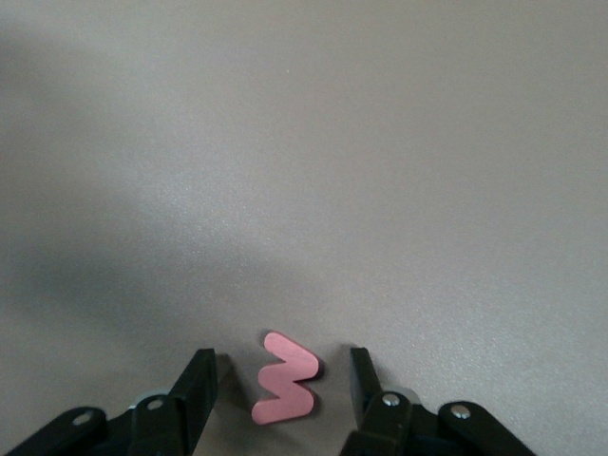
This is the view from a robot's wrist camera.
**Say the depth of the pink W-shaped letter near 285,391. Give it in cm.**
15.5 cm

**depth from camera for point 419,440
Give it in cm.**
10.2 cm

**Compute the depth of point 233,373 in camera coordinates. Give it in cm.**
16.0 cm

